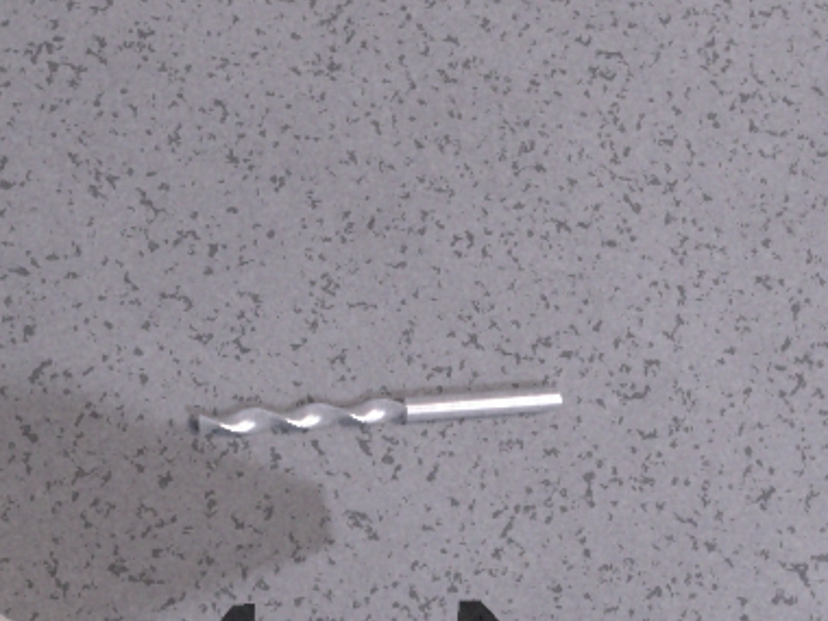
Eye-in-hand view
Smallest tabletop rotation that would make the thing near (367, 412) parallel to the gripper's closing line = 3°
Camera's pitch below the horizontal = 77°
